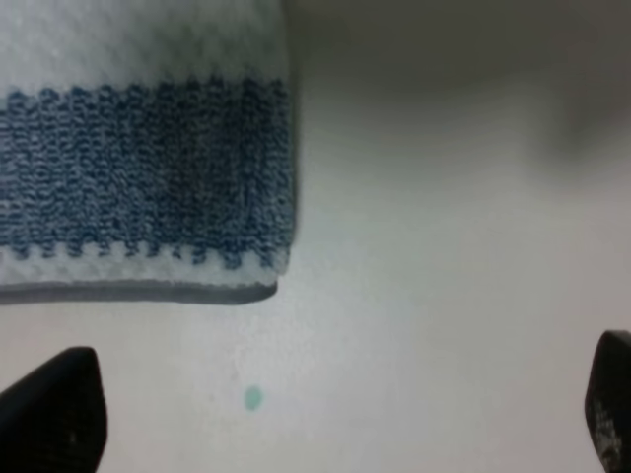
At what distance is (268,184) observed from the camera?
0.543 ft

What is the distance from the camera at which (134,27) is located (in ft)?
0.53

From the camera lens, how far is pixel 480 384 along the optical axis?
0.657ft

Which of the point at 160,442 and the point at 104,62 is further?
the point at 160,442

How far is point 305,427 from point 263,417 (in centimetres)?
1.5

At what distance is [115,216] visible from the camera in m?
0.18

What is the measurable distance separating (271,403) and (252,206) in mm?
76

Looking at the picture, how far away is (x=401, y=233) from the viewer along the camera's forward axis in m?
0.19

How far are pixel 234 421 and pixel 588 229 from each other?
5.14 inches

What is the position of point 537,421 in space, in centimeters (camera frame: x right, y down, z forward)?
(7.5, 6.3, 20.3)

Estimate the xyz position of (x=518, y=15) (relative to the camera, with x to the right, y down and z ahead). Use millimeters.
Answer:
(56, -61, 168)

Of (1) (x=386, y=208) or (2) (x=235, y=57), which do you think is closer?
(2) (x=235, y=57)

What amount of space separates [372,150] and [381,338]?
62mm

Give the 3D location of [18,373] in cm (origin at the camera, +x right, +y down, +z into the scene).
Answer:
(-9.9, 4.7, 20.3)

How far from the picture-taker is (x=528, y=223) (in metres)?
0.18

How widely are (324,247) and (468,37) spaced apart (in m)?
0.07

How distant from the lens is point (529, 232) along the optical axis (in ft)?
0.61

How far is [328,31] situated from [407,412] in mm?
126

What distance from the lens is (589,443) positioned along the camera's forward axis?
0.674ft

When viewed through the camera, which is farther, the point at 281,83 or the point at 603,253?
the point at 603,253

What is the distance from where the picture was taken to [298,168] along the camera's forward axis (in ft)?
0.59
